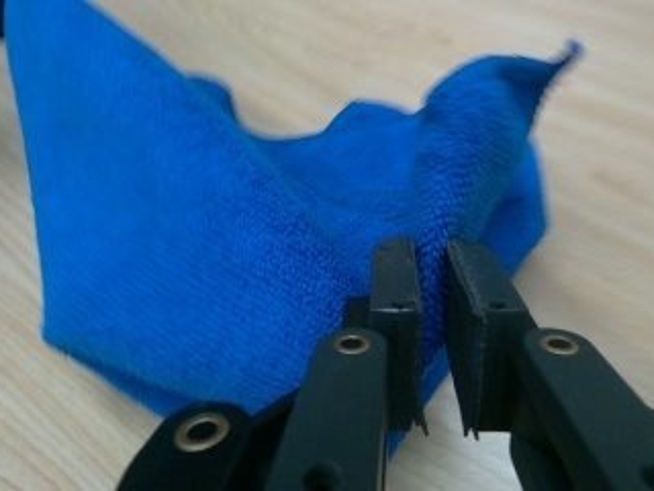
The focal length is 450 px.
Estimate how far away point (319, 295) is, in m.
0.115
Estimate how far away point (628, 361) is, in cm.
14.7
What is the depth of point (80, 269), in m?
0.142
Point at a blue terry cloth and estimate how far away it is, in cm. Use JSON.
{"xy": [211, 226], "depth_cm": 13.8}
